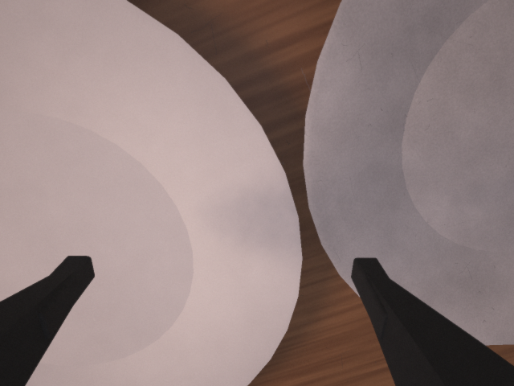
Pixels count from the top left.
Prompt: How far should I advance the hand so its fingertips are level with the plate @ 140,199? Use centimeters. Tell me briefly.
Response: Estimated 4.0 centimetres.

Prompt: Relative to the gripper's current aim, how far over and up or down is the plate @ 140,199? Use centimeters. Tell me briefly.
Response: 4.4 centimetres to the left and 1.1 centimetres up to line up with the plate @ 140,199.

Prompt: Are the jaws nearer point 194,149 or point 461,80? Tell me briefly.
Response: Looks like point 194,149.

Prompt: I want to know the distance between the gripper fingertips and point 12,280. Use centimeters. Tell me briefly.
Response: 12.8 centimetres in a straight line.

